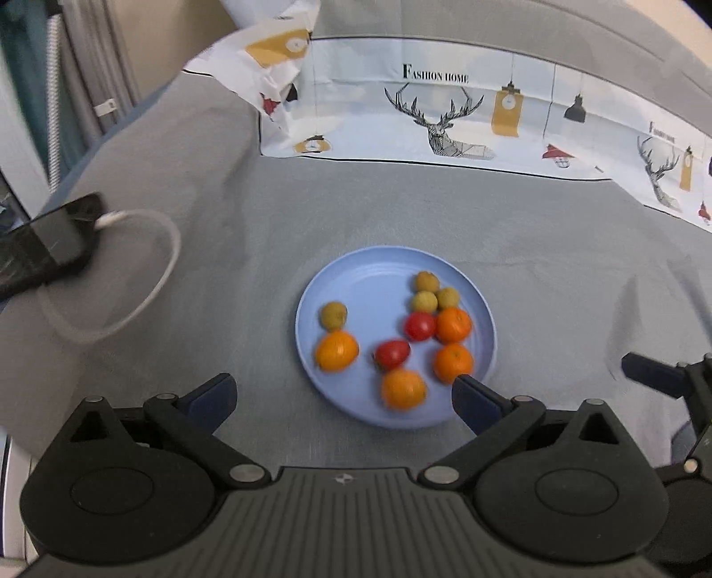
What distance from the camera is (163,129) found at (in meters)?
0.279

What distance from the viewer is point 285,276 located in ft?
1.183

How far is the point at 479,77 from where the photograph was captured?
1.570 ft

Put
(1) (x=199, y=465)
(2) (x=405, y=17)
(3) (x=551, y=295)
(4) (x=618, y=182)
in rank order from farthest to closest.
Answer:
(4) (x=618, y=182), (2) (x=405, y=17), (3) (x=551, y=295), (1) (x=199, y=465)

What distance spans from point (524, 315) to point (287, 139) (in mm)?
459

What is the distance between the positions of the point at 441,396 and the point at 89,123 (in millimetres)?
867

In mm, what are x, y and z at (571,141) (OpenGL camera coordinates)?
(478, 333, -531)

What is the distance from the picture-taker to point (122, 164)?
23.3cm

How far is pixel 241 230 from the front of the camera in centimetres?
36.3

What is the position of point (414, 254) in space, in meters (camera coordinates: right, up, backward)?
(0.074, 0.047, -0.355)

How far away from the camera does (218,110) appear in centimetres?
33.6

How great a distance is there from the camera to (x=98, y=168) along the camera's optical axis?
0.221 m

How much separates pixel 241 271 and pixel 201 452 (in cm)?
30.6

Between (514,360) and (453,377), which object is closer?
(453,377)

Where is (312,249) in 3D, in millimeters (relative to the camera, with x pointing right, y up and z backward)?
(-41, 56, -385)

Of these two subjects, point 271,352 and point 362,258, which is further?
point 362,258

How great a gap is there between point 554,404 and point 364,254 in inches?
10.20

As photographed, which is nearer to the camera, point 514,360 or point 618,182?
point 514,360

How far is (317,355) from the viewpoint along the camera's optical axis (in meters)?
0.284

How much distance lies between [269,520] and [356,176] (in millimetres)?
473

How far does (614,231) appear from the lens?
41.9 cm

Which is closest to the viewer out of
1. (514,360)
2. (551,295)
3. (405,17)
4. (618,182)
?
(514,360)

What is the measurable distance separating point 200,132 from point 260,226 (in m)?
0.142
